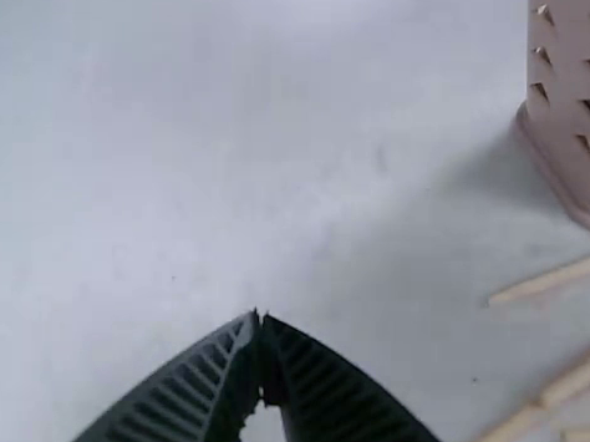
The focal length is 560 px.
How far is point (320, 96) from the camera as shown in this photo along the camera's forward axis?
264 mm

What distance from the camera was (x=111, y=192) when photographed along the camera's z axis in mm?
273

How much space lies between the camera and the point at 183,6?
0.34 metres

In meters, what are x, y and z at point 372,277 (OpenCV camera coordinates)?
(0.029, 0.021, 0.206)

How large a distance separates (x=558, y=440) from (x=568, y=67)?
0.349 feet

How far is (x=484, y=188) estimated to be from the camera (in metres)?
0.21

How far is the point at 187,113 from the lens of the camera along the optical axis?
0.940 ft

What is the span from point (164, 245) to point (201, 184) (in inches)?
1.31

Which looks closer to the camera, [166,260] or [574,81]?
[574,81]

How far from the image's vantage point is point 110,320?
23.2 cm

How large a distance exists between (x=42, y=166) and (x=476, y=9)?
232mm

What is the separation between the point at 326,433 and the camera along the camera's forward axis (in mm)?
94

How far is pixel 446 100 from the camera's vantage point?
0.24m

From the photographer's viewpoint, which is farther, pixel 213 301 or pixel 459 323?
pixel 213 301

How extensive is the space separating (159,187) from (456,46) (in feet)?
0.49

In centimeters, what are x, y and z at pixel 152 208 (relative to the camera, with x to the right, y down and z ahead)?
(-6.6, -0.6, 25.9)

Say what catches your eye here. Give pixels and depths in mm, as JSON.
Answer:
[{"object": "table", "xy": [143, 110], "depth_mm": 299}]

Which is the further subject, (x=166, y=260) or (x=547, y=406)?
(x=166, y=260)
